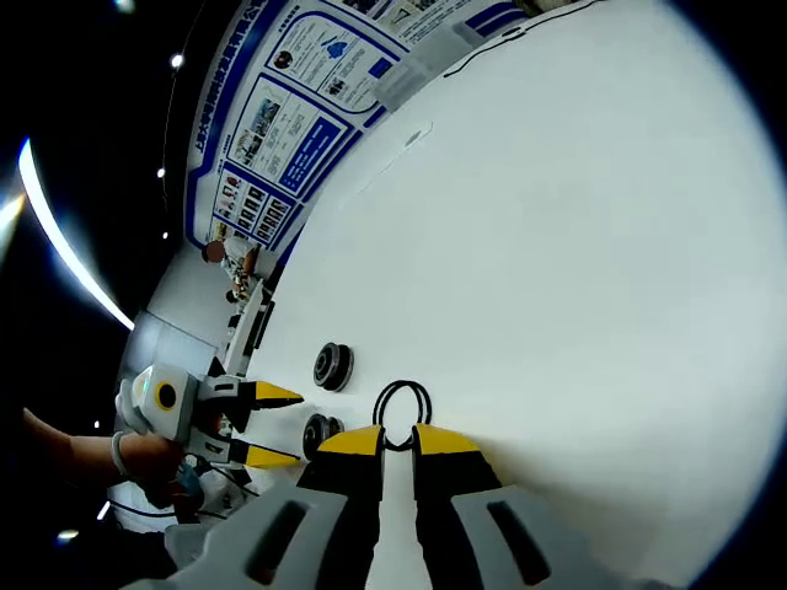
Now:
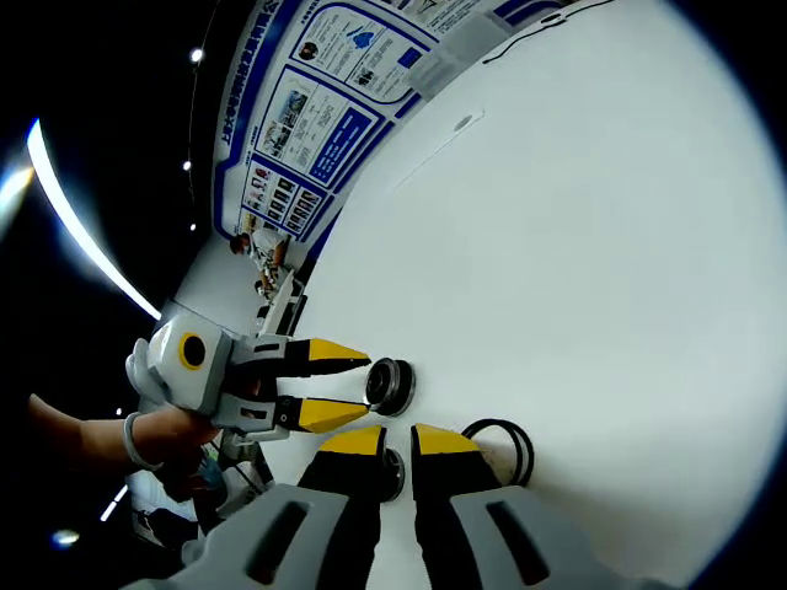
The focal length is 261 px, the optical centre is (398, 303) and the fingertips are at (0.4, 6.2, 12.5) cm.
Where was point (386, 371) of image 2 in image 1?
[329, 353]
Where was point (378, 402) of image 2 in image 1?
[322, 378]
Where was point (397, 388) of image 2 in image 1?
[337, 365]
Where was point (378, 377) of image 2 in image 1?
[323, 358]
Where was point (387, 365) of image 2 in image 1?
[331, 348]
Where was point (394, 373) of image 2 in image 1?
[335, 354]
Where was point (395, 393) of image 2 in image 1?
[335, 370]
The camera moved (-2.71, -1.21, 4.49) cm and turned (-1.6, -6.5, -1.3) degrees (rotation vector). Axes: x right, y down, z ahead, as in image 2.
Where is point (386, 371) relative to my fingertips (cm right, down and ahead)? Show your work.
Same point in image 1: (329, 353)
Lens distortion: small
Corrected for the turn = (329, 353) rotated by (1.6, 6.5, 1.3) degrees = (359, 343)
Disparity in y = 343 - 371 = -28 px
Pixels from centre = 343 - 303 = 40 px
Depth = (focal length · move down - pixels from centre · move ahead) / disparity = (261 · (-1.21) - 40 · 4.49) / (-28) = (-315.81 - 179.6) / (-28) = -495.41 / (-28) = 17.7 cm
Right of the camera = (x - centre x) · depth / focal length = (386 - 398) · 17.7 / 261 = -0.8 cm
Down from the camera = (y - centre y) · depth / focal length = (371 - 303) · 17.7 / 261 = 4.6 cm
Offset = (right, down, depth) - fingertips = (-0.8, 4.6, 17.7) - (0.4, 6.2, 12.5) = (-1.2, -1.6, 5.2) cm
Between the fingers? no
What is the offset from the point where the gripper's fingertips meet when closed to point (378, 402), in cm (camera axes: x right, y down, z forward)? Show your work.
Same point in image 1: (322, 378)
Lens distortion: small
Corrected for the turn = (322, 378) rotated by (1.6, 6.5, 1.3) degrees = (352, 367)
Disparity in y = 367 - 402 = -35 px
Pixels from centre = 367 - 303 = 64 px
Depth = (focal length · move down - pixels from centre · move ahead) / disparity = (261 · (-1.21) - 64 · 4.49) / (-35) = (-315.81 - 287.36) / (-35) = -603.17 / (-35) = 17.2 cm
Right of the camera ≈ -1.4 cm
Down from the camera ≈ 6.9 cm
Offset = (right, down, depth) - fingertips = (-1.4, 6.9, 17.2) - (0.4, 6.2, 12.5) = (-1.8, 0.7, 4.7) cm
Between the fingers? no
